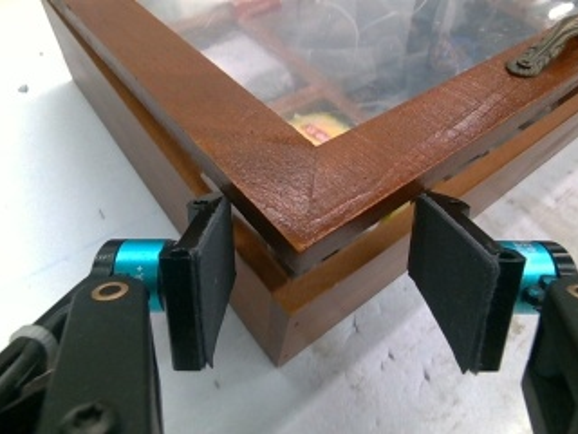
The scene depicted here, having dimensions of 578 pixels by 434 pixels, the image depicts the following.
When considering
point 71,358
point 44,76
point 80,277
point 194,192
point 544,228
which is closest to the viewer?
point 71,358

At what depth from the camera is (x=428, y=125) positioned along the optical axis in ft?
0.332

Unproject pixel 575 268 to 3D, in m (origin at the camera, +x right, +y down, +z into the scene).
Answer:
(0.058, 0.010, 0.078)

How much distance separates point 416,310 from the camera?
0.157 metres

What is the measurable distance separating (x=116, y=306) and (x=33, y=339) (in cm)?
1.6

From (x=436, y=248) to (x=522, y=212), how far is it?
0.131 m

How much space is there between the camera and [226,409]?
0.130m

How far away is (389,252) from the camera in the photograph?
0.325 ft

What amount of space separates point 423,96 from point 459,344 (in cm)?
6.8

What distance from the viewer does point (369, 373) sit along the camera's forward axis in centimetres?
14.1

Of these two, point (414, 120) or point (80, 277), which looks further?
point (80, 277)

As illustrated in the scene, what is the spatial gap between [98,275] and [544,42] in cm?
16.1

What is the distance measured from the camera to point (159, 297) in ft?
0.261

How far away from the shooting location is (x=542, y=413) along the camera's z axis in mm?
68

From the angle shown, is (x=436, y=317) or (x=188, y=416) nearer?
(x=436, y=317)

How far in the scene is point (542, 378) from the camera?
0.071m

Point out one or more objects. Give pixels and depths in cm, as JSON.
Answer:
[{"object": "metal handle", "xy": [559, 42], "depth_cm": 13.9}]

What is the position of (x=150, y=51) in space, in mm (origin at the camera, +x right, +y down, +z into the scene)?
(-44, -53, 125)
